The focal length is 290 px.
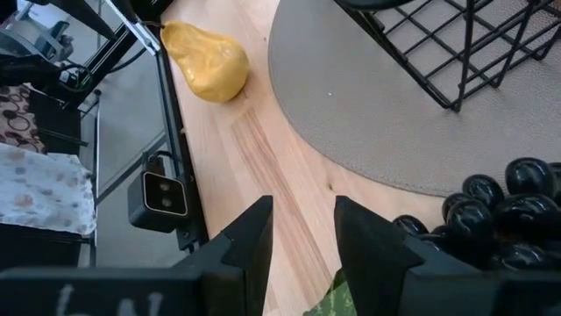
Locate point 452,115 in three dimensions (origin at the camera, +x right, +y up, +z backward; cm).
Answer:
(11.1, 2.7, -17.8)

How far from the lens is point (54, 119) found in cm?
212.6

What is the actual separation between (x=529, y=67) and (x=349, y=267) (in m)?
0.170

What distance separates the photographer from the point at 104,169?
6.594ft

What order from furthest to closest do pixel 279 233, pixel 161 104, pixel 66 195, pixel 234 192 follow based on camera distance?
pixel 66 195, pixel 161 104, pixel 234 192, pixel 279 233

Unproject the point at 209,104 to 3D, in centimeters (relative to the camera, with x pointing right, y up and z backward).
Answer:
(-8.5, 6.3, -33.6)

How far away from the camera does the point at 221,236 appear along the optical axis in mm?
68

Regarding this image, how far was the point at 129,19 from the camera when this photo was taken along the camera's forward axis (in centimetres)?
45.8

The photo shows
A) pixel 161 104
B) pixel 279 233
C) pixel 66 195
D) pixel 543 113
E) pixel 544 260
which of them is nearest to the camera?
pixel 544 260

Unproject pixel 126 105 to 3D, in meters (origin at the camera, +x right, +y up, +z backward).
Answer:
(-1.200, 0.403, -2.180)

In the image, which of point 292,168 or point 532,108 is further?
point 292,168

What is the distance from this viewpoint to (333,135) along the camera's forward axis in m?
0.222

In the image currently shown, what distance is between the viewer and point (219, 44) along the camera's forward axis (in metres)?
0.274

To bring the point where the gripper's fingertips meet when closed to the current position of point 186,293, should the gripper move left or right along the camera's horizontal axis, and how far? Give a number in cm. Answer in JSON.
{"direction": "left", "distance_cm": 2.2}

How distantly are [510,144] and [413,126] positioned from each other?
2.11 inches

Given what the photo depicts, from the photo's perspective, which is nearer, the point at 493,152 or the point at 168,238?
the point at 493,152

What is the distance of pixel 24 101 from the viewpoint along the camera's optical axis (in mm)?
2056

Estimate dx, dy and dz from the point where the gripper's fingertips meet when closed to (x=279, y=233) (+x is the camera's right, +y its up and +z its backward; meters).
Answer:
(-0.011, -0.041, -0.111)

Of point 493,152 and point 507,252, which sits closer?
point 507,252

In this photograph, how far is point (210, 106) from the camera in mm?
333

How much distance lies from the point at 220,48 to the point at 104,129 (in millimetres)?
2412

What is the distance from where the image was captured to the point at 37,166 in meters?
1.752

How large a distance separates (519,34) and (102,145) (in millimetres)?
2524

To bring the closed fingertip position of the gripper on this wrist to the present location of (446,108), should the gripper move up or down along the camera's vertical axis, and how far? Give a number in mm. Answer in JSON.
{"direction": "up", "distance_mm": 50}

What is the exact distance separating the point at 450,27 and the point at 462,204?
5.80 inches

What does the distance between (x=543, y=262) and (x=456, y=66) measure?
137mm

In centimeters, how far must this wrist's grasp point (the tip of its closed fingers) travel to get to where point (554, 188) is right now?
10.2
